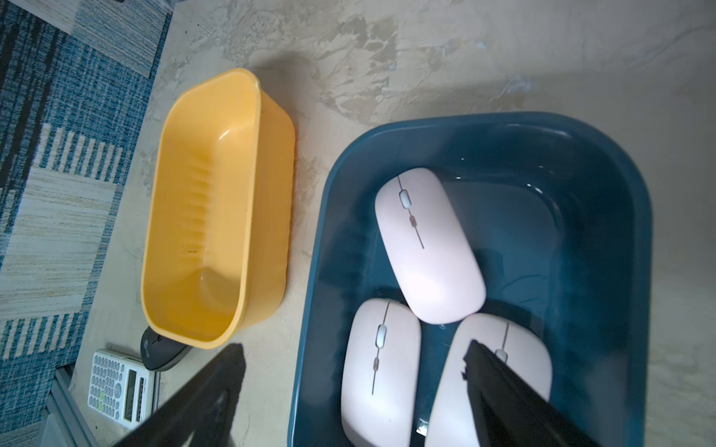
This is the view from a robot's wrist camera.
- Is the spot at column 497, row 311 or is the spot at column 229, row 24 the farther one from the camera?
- The spot at column 229, row 24.
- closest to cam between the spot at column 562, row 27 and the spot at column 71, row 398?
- The spot at column 562, row 27.
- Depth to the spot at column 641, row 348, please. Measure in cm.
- Roughly 10.0 cm.
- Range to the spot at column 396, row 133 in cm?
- Roughly 16.2 cm.
